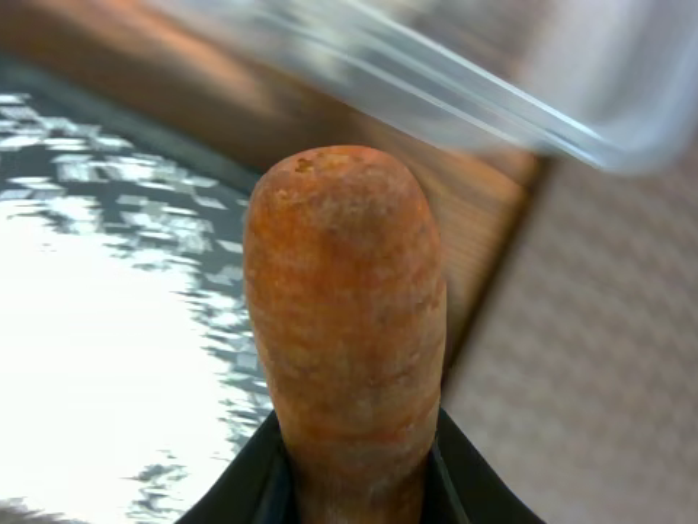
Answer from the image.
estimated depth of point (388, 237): 6 cm
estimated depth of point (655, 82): 23 cm
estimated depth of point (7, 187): 18 cm
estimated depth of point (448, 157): 21 cm
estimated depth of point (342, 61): 20 cm
